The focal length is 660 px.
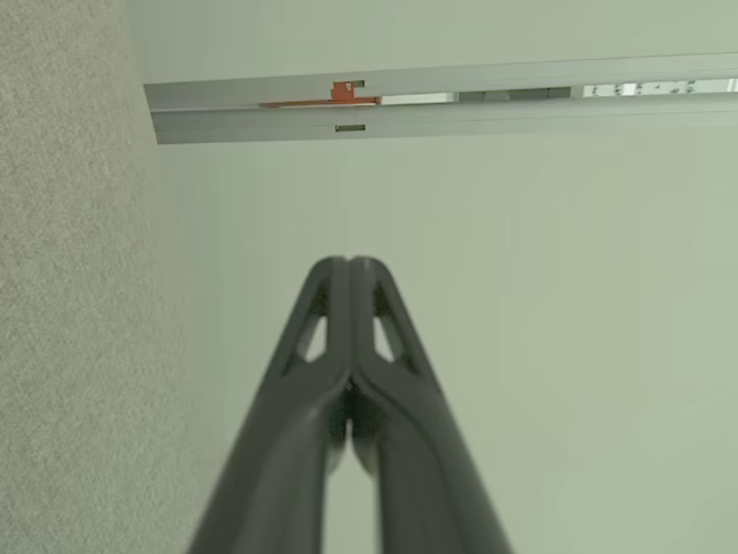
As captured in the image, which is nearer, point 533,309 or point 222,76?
point 222,76

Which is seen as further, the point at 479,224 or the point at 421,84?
the point at 479,224

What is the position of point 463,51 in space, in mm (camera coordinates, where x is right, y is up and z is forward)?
(103, 245, 702)

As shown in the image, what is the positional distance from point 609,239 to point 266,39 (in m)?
0.492

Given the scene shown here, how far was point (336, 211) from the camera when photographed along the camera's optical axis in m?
0.822

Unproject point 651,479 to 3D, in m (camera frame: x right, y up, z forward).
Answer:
(0.472, -0.338, 1.131)

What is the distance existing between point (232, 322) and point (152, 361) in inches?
21.60

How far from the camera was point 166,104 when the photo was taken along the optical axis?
73.8 centimetres

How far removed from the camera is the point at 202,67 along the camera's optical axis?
71.1 centimetres

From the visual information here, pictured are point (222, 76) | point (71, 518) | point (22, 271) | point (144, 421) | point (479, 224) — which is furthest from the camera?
point (479, 224)

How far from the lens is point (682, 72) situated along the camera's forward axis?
28.41 inches

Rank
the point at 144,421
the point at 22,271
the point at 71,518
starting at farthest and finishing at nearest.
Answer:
the point at 144,421 → the point at 71,518 → the point at 22,271

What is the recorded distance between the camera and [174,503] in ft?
1.373

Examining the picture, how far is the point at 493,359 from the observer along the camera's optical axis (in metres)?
0.970

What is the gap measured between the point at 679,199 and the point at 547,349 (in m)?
0.273

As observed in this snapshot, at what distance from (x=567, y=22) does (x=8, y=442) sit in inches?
25.68

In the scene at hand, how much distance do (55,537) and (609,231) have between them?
2.414ft

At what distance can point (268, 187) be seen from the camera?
80.1 cm

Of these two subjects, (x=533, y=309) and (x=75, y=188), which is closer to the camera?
(x=75, y=188)

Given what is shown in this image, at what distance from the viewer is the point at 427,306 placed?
35.79 inches

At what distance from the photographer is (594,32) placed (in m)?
0.692

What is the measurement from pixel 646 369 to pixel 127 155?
2.780ft

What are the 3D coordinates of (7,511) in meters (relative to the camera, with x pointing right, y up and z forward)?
(-0.137, -0.089, 0.241)
